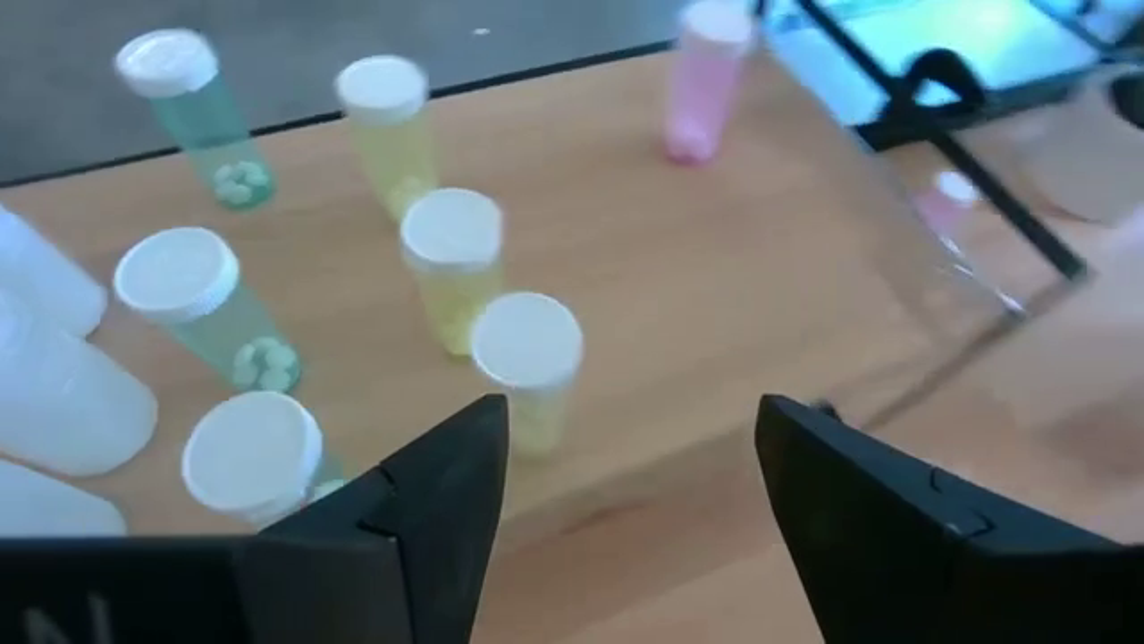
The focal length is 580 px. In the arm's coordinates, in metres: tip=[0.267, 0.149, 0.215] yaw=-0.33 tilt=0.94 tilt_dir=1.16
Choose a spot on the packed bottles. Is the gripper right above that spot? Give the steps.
Packed bottles: pixel (451, 242)
Where the gripper would land: (548, 604)
Offset right in the picture ≈ -0.043 m
Offset up in the picture ≈ 0.060 m
Picture right, in the arm's axes = (cos(yaw), sin(yaw)) = (cos(-0.33), sin(-0.33)) = (0.946, -0.324)
Picture up, in the arm's axes = (-sin(yaw), cos(yaw)) = (0.324, 0.946)
Move = offset right × picture right + offset up × picture up = -0.043 × (0.946, -0.324) + 0.060 × (0.324, 0.946) = (-0.021, 0.071) m
New position = tip + move = (0.267, 0.149) + (-0.021, 0.071) = (0.246, 0.220) m
Length of the move = √((-0.021)² + 0.071²) = 0.074 m
Lined up (within 0.02 m)? 0.074 ≥ 0.02, so no
